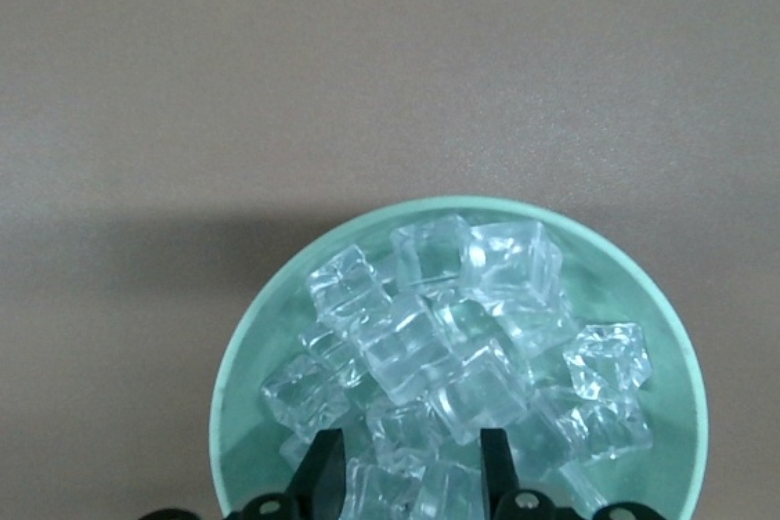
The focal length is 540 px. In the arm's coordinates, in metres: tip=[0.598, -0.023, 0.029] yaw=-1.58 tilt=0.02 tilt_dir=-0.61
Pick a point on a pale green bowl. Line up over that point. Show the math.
Pale green bowl: pixel (674, 346)
Spot straight below the gripper: (412, 435)
Gap right in the image ≈ 0.073 m
Gap up in the image ≈ 0.039 m
Image right, in the arm's axes = (cos(yaw), sin(yaw)) = (cos(-1.58), sin(-1.58)) = (-0.009, -1.000)
Image up, in the arm's axes = (-sin(yaw), cos(yaw)) = (1.000, -0.009)
Move = gap right × image right + gap up × image up = 0.073 × (-0.009, -1.000) + 0.039 × (1.000, -0.009) = (0.038, -0.073) m
New position = tip + move = (0.598, -0.023) + (0.038, -0.073) = (0.636, -0.096) m
Distance to move = √(0.038² + (-0.073)²) = 0.082 m
Lined up before moving (within 0.02 m)? 0.082 ≥ 0.02, so no
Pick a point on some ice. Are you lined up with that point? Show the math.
Ice: pixel (469, 371)
Spot straight below the gripper: (412, 435)
Gap right in the image ≈ 0.020 m
Gap up in the image ≈ 0.021 m
Image right, in the arm's axes = (cos(yaw), sin(yaw)) = (cos(-1.58), sin(-1.58)) = (-0.009, -1.000)
Image up, in the arm's axes = (-sin(yaw), cos(yaw)) = (1.000, -0.009)
Move = gap right × image right + gap up × image up = 0.020 × (-0.009, -1.000) + 0.021 × (1.000, -0.009) = (0.021, -0.020) m
New position = tip + move = (0.598, -0.023) + (0.021, -0.020) = (0.619, -0.043) m
Distance to move = √(0.021² + (-0.020)²) = 0.029 m
Lined up (within 0.02 m)? 0.029 ≥ 0.02, so no
